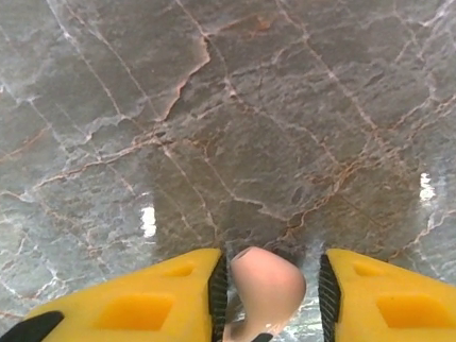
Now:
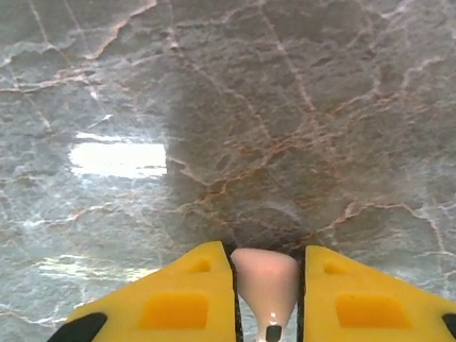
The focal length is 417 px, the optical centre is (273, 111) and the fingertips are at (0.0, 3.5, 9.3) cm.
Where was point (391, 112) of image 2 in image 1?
[453, 114]
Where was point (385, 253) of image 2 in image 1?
out of view
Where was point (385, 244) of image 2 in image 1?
out of view
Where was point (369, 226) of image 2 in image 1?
out of view
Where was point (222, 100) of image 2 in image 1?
[286, 135]
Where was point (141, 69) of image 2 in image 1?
[207, 121]
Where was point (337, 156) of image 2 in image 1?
[408, 169]
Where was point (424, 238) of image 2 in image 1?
out of view
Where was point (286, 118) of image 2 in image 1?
[350, 141]
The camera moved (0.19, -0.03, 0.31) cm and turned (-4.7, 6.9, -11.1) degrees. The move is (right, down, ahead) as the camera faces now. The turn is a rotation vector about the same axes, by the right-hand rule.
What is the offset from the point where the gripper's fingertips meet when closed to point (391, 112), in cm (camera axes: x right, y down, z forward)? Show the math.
Match in image 1: (453, 114)
Lens distortion: small
Corrected for the turn = (453, 114) rotated by (4.7, -6.9, 11.1) degrees = (396, 109)
Shift in x = 396 − 391 = 5 px, too small to triangulate
Depth by eye ≈ 7.8 cm
Right of the camera = (x − centre x) × depth ÷ focal length = (391 − 273) × 7.8 ÷ 417 = 2.2 cm
Down from the camera = (y − centre y) × depth ÷ focal length = (112 − 111) × 7.8 ÷ 417 = 0.0 cm
Offset = (right, down, depth) − fingertips = (2.2, 0.0, 7.8) − (0.0, 3.5, 9.3) = (2.2, -3.5, -1.5) cm
Between the fingers? no
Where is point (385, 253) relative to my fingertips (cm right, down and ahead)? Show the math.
Match in image 1: out of view, so can't triangulate
Depth by eye ≈ 9.3 cm
Right of the camera = (x − centre x) × depth ÷ focal length = (385 − 273) × 9.3 ÷ 417 = 2.5 cm
Down from the camera = (y − centre y) × depth ÷ focal length = (253 − 111) × 9.3 ÷ 417 = 3.2 cm
Offset = (right, down, depth) − fingertips = (2.5, 3.2, 9.3) − (0.0, 3.5, 9.3) = (2.5, -0.3, 0.0) cm
Between the fingers? maybe
